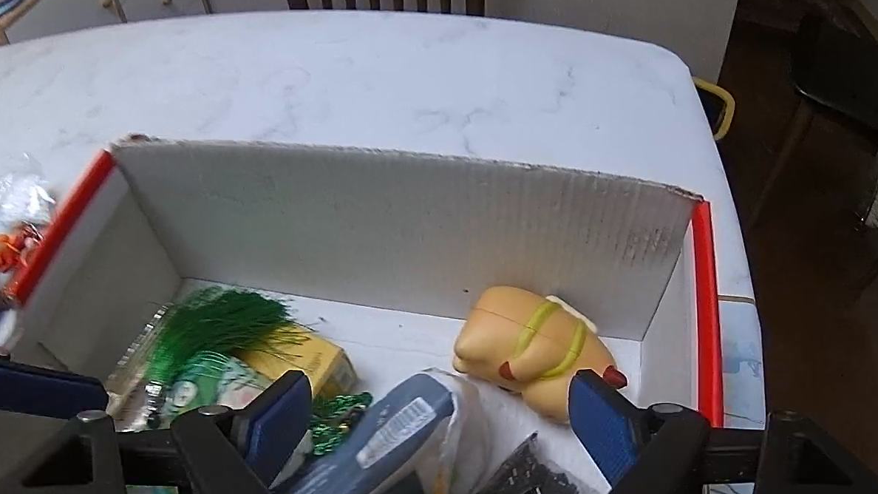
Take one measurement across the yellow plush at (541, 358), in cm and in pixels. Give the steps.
Real size ≈ 4.4 cm
Opposite edges: (522, 397), (568, 307)
Apparent size = √((568 − 522)² + (397 − 307)²) = 101 px
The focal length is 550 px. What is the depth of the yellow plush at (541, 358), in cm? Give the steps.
Depth = focal length × real size ÷ apparent size = 550 × 4.4 ÷ 101 = 24.0 cm
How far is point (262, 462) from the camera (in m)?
0.096
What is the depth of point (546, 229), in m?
0.225
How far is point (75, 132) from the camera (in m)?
0.443
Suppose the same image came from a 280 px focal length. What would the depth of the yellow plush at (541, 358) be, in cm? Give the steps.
Depth = focal length × real size ÷ apparent size = 280 × 4.4 ÷ 101 = 12.2 cm
